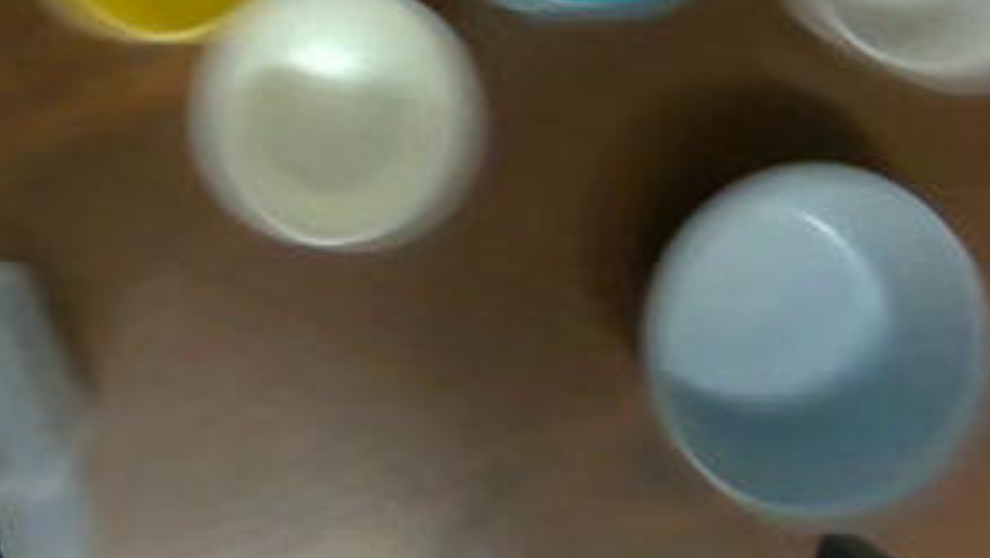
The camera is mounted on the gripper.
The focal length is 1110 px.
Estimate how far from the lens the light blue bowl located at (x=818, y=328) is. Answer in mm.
Somewhere near 420 millimeters.
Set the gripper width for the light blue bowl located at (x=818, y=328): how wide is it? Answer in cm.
Just about 12.6 centimeters.
